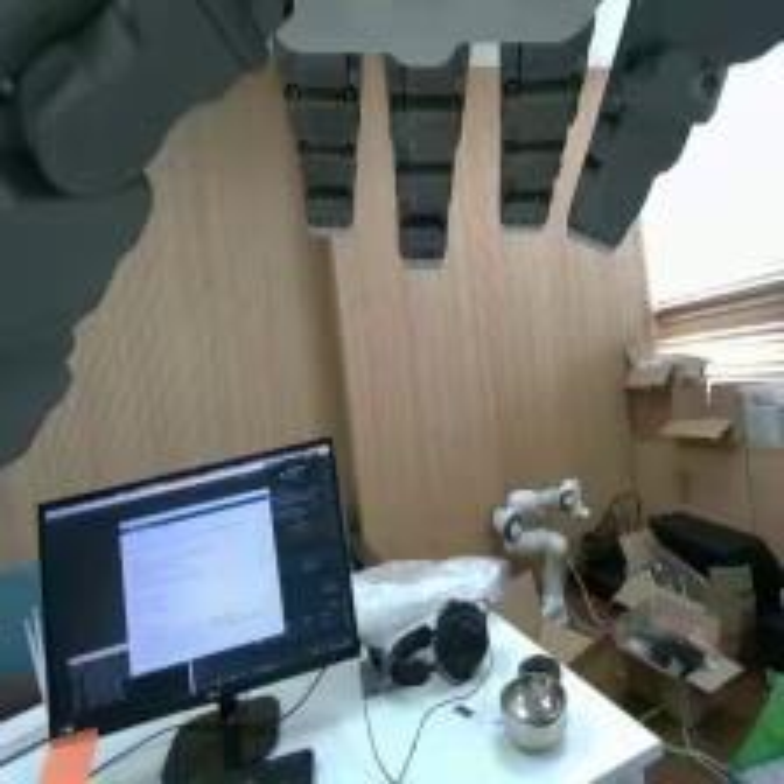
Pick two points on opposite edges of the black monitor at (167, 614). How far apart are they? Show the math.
Actual size ≈ 55.1 cm
Edge pixels: (43, 628), (353, 595)
Size in pixels = √((353 − 43)² + (628 − 595)²) = 312 px
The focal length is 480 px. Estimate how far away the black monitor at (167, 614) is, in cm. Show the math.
Distance = focal length × actual size ÷ size in pixels = 480 × 55.1 ÷ 312 = 84.8 cm
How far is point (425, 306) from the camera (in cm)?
275.5
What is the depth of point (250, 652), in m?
0.89
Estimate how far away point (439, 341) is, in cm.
277.2
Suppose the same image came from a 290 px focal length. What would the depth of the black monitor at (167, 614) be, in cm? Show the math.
Distance = focal length × actual size ÷ size in pixels = 290 × 55.1 ÷ 312 = 51.2 cm
